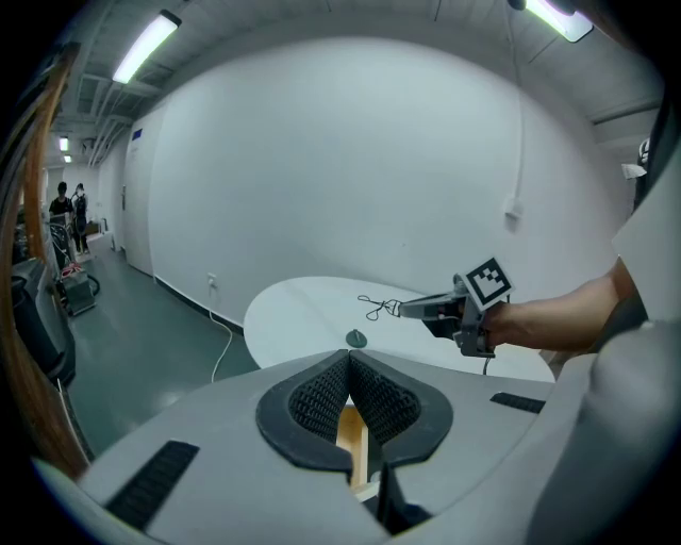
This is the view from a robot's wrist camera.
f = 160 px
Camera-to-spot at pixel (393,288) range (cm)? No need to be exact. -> 79 cm
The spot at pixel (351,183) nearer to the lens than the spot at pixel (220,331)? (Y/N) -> Y
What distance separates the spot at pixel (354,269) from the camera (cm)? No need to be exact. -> 83 cm
